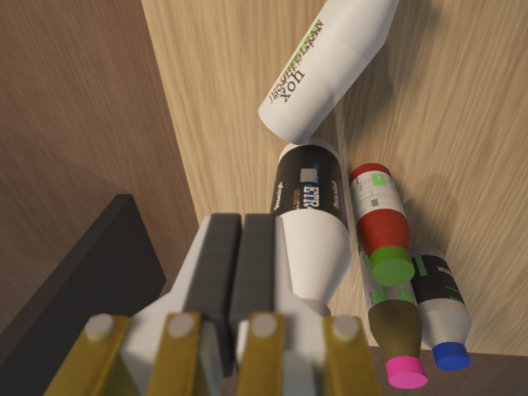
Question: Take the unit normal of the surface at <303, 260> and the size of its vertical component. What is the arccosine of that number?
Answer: 64°

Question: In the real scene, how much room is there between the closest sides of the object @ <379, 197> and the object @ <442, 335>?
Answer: 9.0 cm

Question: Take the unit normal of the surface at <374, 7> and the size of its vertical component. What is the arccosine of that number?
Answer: 23°

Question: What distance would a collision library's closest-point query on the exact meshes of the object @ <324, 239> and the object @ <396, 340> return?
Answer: 8.6 cm

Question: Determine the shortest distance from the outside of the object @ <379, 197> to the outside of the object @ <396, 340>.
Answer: 5.1 cm

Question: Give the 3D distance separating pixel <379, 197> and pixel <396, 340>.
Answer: 12.4 cm

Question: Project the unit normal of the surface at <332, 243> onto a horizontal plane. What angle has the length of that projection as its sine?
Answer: 64°

